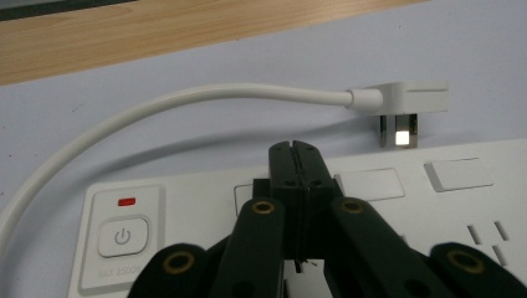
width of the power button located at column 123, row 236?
Approximately 1.3 cm.
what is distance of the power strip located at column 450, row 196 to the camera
Approximately 11.9 cm.
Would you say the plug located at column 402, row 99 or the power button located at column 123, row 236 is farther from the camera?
The plug.
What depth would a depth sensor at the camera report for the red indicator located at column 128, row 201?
Approximately 10.9 cm.
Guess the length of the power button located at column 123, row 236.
Approximately 1.8 cm.
